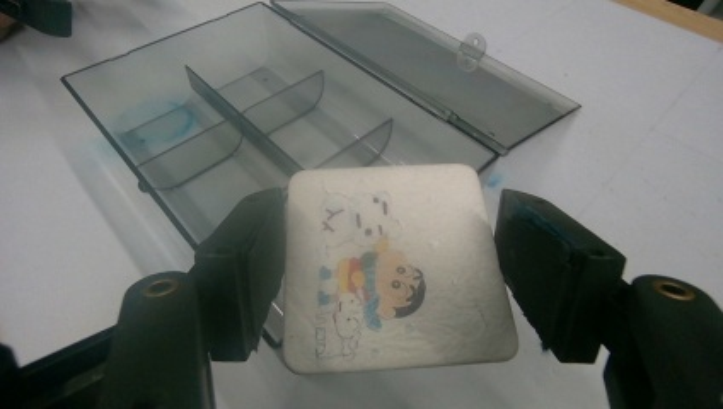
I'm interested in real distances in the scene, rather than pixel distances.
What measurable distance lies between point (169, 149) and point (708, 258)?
0.970 feet

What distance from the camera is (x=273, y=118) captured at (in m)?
0.235

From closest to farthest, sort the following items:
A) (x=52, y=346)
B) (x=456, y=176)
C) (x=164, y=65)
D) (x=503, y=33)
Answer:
(x=456, y=176)
(x=52, y=346)
(x=164, y=65)
(x=503, y=33)

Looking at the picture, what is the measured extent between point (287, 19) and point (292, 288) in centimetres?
19.3

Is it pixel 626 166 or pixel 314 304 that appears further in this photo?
pixel 626 166

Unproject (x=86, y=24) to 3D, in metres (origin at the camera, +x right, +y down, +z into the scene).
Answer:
(-0.215, -0.141, 0.288)

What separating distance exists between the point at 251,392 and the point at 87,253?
4.22 inches

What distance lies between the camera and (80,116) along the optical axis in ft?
0.755

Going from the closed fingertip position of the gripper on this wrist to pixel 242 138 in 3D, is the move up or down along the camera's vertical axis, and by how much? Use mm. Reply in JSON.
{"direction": "up", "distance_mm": 46}

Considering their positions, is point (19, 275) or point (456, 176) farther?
point (19, 275)

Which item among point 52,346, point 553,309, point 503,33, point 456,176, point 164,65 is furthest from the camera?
point 503,33

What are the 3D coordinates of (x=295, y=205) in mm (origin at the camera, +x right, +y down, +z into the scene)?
(-17, 0, 99)

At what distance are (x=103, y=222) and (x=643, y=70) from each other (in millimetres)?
381

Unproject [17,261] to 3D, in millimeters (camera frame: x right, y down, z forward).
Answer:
(-162, 27, 174)

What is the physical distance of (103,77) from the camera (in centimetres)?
19.3

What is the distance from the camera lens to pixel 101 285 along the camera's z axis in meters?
0.169

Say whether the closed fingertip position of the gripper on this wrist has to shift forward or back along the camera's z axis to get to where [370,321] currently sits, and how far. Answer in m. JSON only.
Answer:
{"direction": "back", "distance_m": 0.028}

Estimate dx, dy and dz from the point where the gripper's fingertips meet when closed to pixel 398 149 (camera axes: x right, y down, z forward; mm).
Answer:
(14, -40, 112)

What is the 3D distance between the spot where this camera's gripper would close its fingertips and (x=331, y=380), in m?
0.076

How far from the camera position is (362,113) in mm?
243

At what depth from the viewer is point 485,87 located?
0.265 meters

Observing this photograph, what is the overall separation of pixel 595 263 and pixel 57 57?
13.61 inches

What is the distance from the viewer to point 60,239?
0.181 metres

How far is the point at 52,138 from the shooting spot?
218 mm

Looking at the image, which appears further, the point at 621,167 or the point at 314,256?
the point at 621,167

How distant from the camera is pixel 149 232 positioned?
18.5cm
